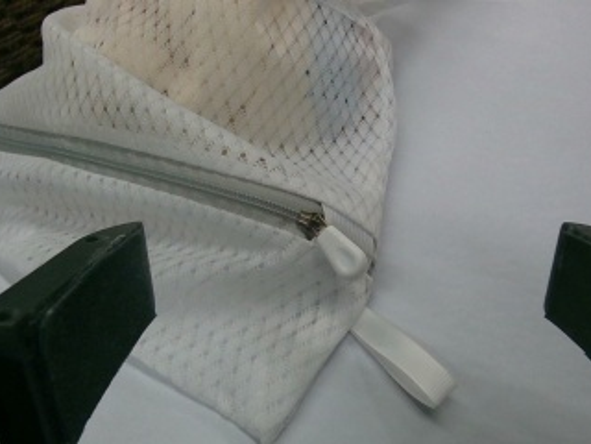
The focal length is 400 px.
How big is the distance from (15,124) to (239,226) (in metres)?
0.13

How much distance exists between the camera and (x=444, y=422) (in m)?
0.11

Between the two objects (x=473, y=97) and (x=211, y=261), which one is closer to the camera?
(x=211, y=261)

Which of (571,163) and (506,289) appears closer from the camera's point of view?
(506,289)

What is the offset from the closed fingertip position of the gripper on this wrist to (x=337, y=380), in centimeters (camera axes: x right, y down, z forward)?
(-0.4, 4.4, 1.5)

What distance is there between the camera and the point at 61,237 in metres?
0.19

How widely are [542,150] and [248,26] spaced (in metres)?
0.14

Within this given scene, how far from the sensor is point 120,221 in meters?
0.18

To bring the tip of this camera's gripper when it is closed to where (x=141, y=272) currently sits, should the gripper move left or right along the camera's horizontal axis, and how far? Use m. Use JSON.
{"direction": "left", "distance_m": 0.050}

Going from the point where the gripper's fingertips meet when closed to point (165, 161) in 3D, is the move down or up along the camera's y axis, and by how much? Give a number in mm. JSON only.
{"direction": "up", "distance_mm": 30}

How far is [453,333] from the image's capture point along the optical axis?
0.423 ft

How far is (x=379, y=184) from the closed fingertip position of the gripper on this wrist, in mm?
72

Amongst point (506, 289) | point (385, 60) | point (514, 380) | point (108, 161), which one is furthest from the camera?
point (385, 60)

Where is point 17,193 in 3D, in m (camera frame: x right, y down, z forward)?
(-0.130, -0.013, 0.198)

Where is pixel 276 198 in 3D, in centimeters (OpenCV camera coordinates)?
(-0.6, -0.8, 13.9)

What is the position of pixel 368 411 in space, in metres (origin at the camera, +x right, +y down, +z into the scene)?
(0.022, 0.056, 0.117)

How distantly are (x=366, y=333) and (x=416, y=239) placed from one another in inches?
1.84

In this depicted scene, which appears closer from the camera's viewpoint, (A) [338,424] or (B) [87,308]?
(B) [87,308]

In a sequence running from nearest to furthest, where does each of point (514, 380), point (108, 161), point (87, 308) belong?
point (87, 308), point (514, 380), point (108, 161)

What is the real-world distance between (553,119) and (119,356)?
210 mm

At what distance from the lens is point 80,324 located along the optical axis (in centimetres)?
6.8

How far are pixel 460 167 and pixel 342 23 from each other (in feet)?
0.28

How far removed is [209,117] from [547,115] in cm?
16.5

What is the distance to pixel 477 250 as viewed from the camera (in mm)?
149

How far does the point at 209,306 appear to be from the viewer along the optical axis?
0.15 m

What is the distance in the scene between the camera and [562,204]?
15.5cm

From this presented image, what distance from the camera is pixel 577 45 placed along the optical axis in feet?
0.75
